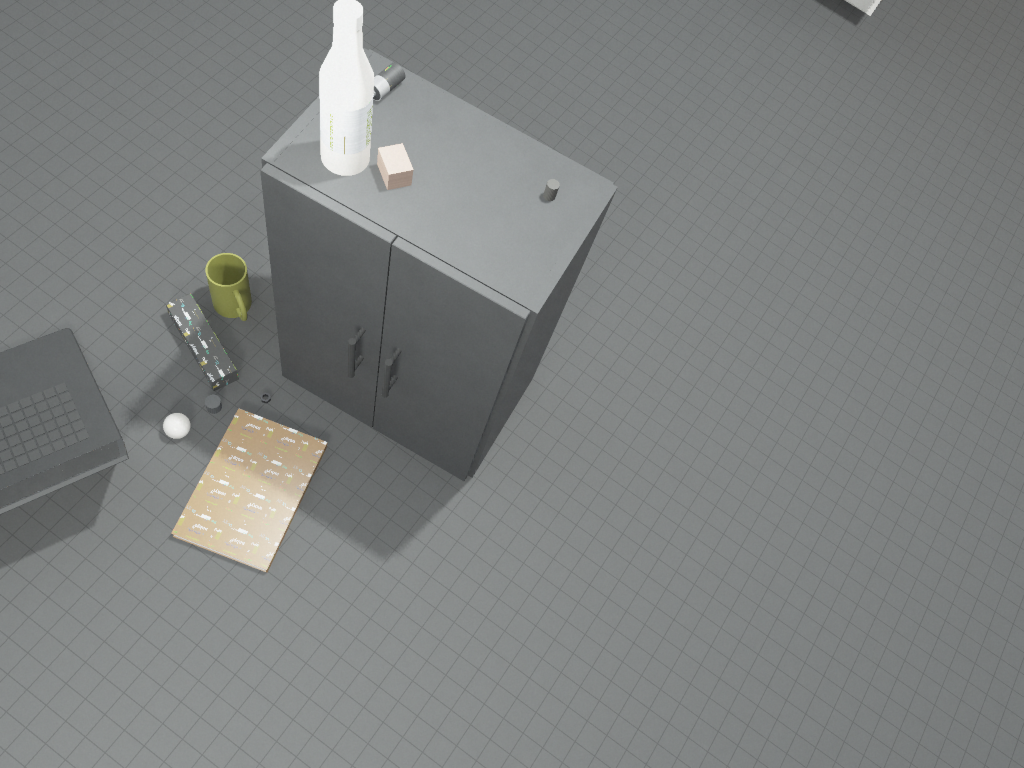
Which is the more faraway one, the box at column 202, row 342 or the cap at column 551, row 190? -> The box
Distance of the mug at column 233, row 295 from the lens? -> 1.58 m
So how far is the box at column 202, row 342 from the book at column 250, row 490? -> 0.28 m
how far apart the cap at column 551, row 190 and the mug at column 233, row 295 -> 0.69 m
delta depth the point at column 733, row 78 vs the point at column 895, row 721? -> 0.60 m
